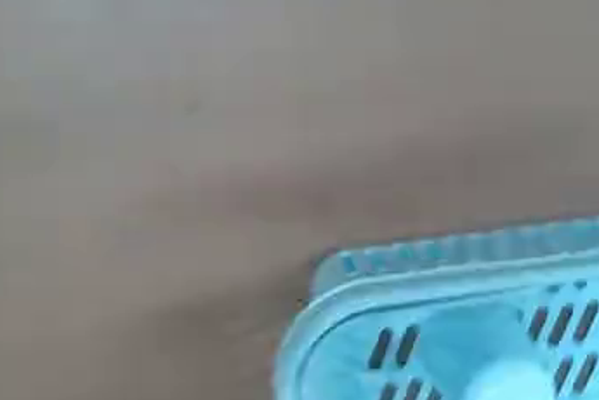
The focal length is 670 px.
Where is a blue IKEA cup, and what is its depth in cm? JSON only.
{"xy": [504, 386], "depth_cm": 38.8}
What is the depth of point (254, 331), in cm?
46.3
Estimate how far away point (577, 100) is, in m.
0.425
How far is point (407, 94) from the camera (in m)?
0.418
